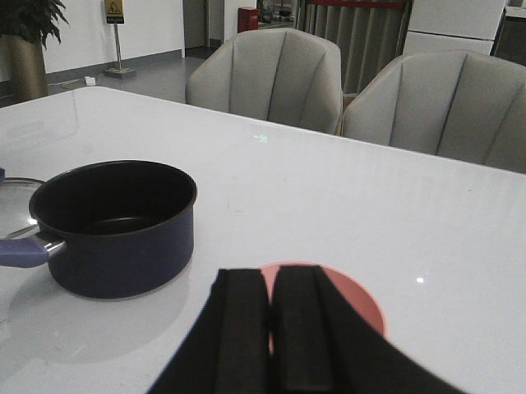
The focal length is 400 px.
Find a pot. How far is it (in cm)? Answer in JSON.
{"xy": [113, 238], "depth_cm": 37.8}
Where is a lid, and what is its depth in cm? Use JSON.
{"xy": [17, 190], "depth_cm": 61.1}
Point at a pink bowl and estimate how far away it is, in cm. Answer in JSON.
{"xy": [353, 291], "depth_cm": 38.5}
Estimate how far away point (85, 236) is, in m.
0.373
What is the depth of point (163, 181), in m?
0.530
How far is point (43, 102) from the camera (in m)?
1.001
